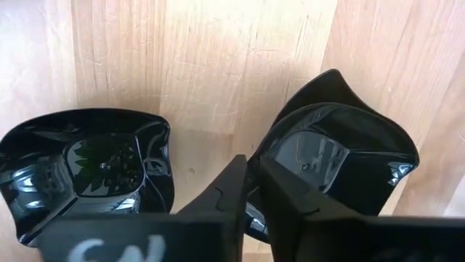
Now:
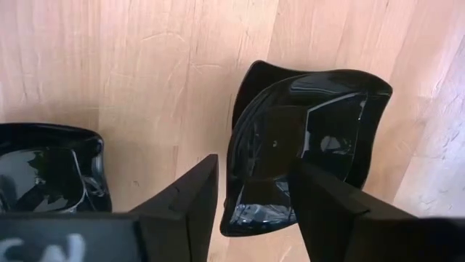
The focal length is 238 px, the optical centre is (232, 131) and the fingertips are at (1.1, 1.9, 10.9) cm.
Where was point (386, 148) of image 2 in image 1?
[450, 138]
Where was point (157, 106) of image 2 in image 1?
[215, 94]
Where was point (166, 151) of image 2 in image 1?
[222, 139]
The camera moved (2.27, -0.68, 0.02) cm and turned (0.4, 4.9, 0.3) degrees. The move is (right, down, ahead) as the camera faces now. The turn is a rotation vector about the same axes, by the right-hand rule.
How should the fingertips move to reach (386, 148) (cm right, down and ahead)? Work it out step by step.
In image 1: (450, 138)
Lens distortion: small
With the camera's turn undone = (450, 138) rotated by (-0.4, -4.9, -0.3) degrees = (415, 138)
Disparity in x = 415 - 386 = 29 px
Pixels from centre = 415 - 232 = 183 px
Depth = (focal length * move right - pixels from centre * move ahead) / disparity = (238 * 2.27 - 183 * 0.02) / 29 = (540.26 - 3.66) / 29 = 536.6 / 29 = 18.5 cm
Right of the camera: about 12.2 cm
Down from the camera: about 1.4 cm
Offset = (right, down, depth) - fingertips = (12.2, 1.4, 18.5) - (1.1, 1.9, 10.9) = (11.1, -0.5, 7.6) cm
Would the fingertips close on that exact spot? no
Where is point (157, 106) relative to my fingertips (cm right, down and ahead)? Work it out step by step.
In image 1: (215, 94)
Lens distortion: small
With the camera's turn undone = (215, 94) rotated by (-0.4, -4.9, -0.3) degrees = (194, 95)
Disparity in x = 194 - 157 = 37 px
Pixels from centre = 194 - 232 = -38 px
Depth = (focal length * move right - pixels from centre * move ahead) / disparity = (238 * 2.27 - (-38) * 0.02) / 37 = (540.26 - (-0.76)) / 37 = 541.02 / 37 = 14.6 cm
Right of the camera = (x - centre x) * depth / focal length = (157 - 232) * 14.6 / 238 = -4.6 cm
Down from the camera = (y - centre y) * depth / focal length = (106 - 131) * 14.6 / 238 = -1.5 cm
Offset = (right, down, depth) - fingertips = (-4.6, -1.5, 14.6) - (1.1, 1.9, 10.9) = (-5.7, -3.4, 3.7) cm
Would the fingertips close on that exact spot? no
